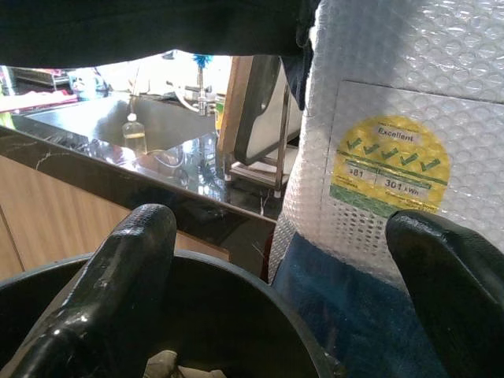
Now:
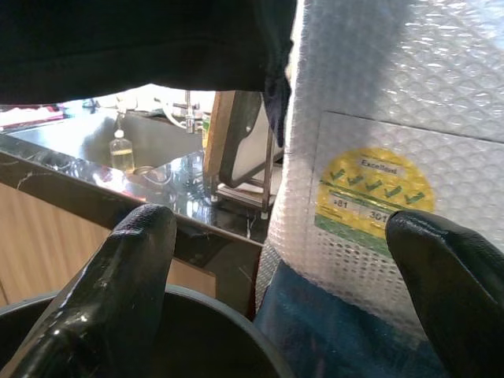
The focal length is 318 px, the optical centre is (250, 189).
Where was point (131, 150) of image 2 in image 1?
[143, 134]
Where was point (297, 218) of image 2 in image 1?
[312, 189]
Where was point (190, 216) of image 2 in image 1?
[203, 195]
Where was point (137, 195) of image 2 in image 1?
[151, 177]
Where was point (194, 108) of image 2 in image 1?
[206, 91]
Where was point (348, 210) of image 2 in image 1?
[364, 179]
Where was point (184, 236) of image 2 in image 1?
[199, 214]
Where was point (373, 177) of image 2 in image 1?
[389, 145]
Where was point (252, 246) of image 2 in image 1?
[265, 223]
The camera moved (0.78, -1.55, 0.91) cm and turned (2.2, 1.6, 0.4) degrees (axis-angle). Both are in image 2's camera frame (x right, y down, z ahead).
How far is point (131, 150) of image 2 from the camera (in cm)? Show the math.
In image 1: (143, 134)
Lens distortion: small
Corrected for the turn = (143, 134) rotated by (-2.2, -1.6, -0.4) degrees = (133, 147)
Disparity in y = 147 - 150 = -3 px, too small to triangulate
Depth: about 105.0 cm
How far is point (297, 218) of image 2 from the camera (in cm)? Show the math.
In image 1: (312, 189)
Lens distortion: small
Corrected for the turn = (312, 189) rotated by (-2.2, -1.6, -0.4) degrees = (303, 201)
Disparity in y = 201 - 218 = -17 px
Pixels from centre = 201 - 189 = 12 px
Depth = (focal length * move down - pixels from centre * move ahead) / disparity = (318 * (-1.55) - 12 * 0.91) / (-17) = (-492.9 - 10.92) / (-17) = -503.82 / (-17) = 29.6 cm
